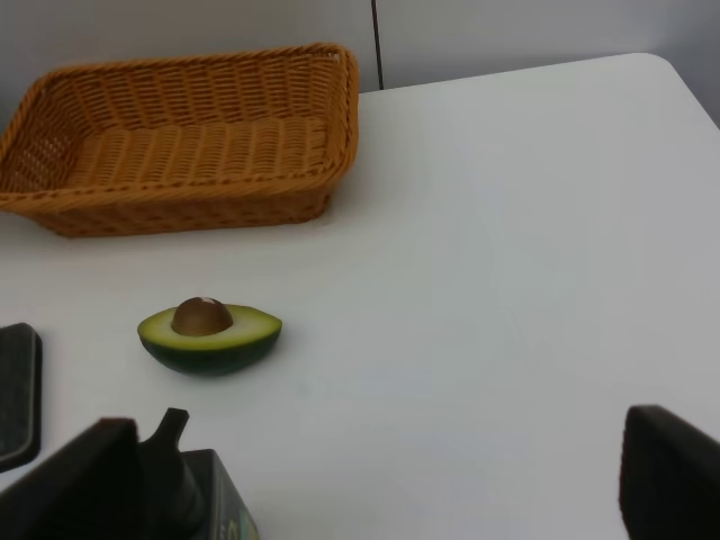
point x=407, y=152 z distance from camera: 604 mm
the orange-tan basket @ x=170, y=207 z distance from camera: 515 mm
point x=711, y=470 z distance from camera: 92 mm
point x=236, y=33 z distance from camera: 647 mm
point x=456, y=195 z distance from camera: 559 mm
point x=32, y=213 z distance from camera: 505 mm
shallower of point x=430, y=140 and point x=646, y=240: point x=646, y=240
